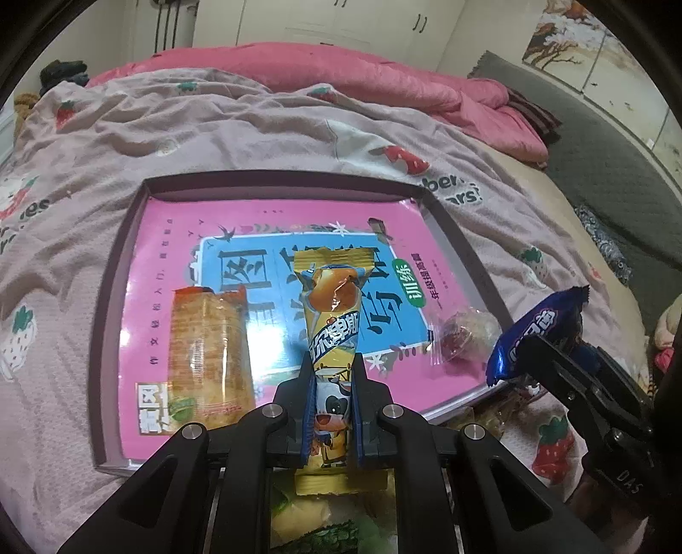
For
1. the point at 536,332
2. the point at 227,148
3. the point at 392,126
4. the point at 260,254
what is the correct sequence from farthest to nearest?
the point at 392,126 → the point at 227,148 → the point at 260,254 → the point at 536,332

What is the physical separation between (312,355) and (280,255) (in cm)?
11.6

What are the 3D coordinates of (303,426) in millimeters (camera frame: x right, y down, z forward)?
(-10, 42, 74)

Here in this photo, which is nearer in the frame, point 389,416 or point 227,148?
point 389,416

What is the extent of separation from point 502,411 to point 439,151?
44.3 cm

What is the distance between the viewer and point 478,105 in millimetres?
791

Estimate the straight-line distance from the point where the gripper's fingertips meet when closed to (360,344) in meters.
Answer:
0.047

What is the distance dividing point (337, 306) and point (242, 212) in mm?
155

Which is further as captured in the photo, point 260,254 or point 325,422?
point 260,254

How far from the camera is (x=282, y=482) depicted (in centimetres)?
10.0

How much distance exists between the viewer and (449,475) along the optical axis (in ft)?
0.207

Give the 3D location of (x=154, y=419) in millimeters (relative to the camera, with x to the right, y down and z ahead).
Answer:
(-103, 73, 110)

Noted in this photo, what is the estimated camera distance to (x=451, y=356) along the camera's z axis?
0.183m

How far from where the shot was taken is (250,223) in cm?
21.1

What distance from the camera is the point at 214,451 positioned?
0.062 meters

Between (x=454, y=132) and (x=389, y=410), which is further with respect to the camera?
(x=454, y=132)

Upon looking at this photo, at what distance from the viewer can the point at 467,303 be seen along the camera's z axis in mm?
225

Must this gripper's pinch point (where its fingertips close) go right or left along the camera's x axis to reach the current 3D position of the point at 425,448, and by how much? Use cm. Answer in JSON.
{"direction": "right", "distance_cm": 2.5}

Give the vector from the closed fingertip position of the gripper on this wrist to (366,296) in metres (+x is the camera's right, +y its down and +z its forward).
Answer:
(0.024, -0.031, 0.068)

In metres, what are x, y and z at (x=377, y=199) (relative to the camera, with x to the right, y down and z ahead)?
(0.046, -0.100, 0.271)

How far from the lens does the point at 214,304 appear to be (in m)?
0.138

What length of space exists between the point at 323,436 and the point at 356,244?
6.78 inches

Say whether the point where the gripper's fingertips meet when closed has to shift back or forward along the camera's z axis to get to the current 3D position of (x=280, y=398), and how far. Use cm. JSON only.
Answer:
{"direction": "back", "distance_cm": 4.4}

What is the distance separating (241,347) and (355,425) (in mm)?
83

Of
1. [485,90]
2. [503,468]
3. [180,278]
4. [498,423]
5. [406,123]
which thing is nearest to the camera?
[503,468]

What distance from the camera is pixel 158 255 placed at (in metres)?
0.168

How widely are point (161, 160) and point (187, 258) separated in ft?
0.549
